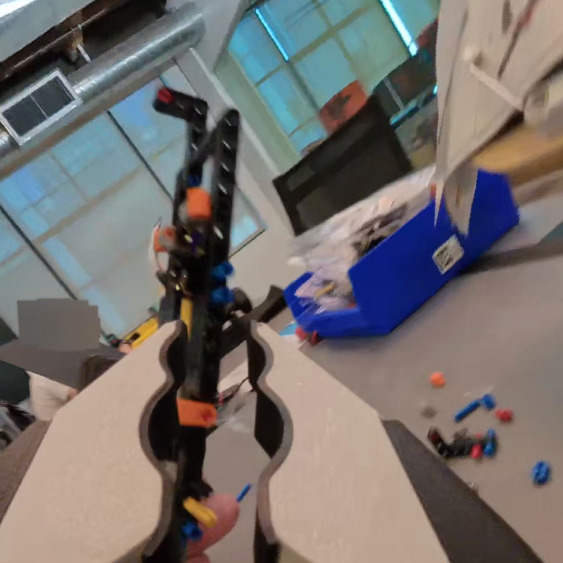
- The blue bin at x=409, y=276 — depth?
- Roughly 0.657 m.
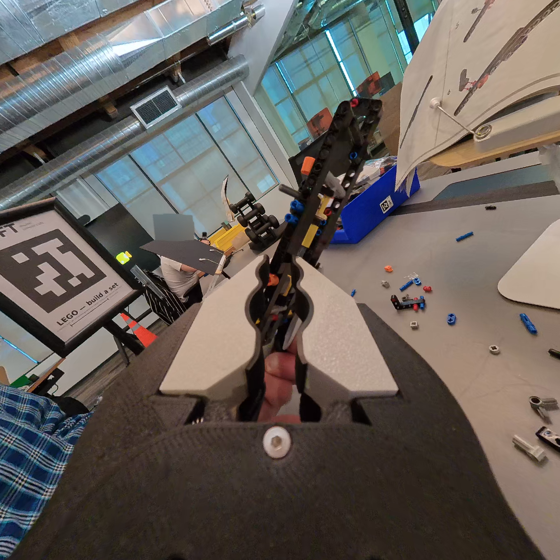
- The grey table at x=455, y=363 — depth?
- Roughly 0.244 m.
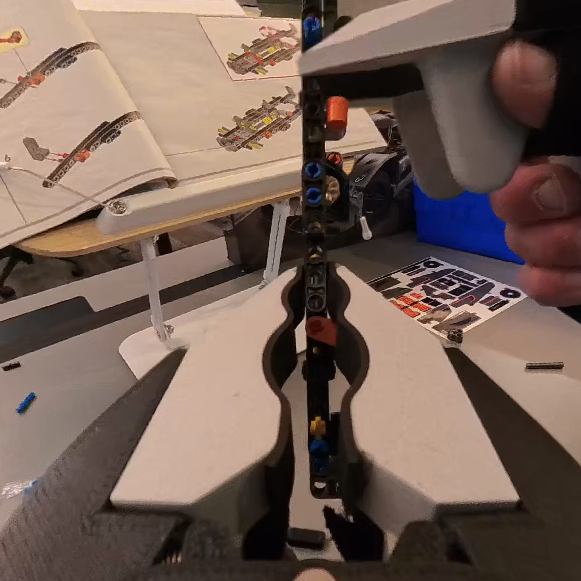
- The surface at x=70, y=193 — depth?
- Roughly 0.305 m.
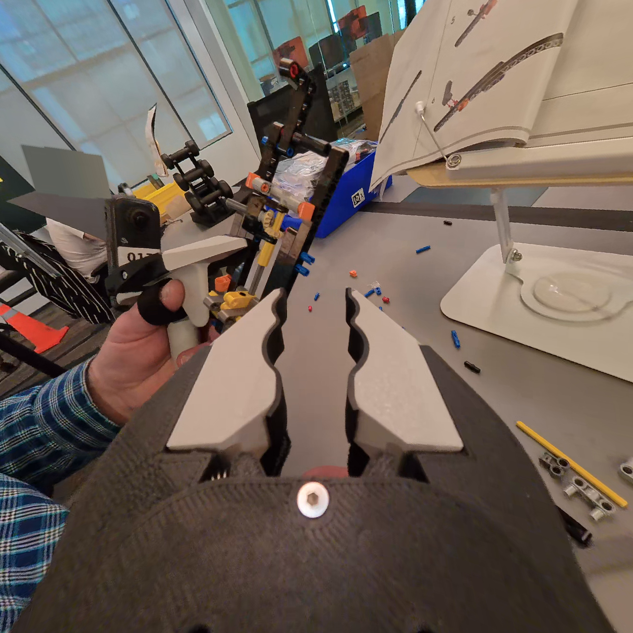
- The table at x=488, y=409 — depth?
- Roughly 0.071 m.
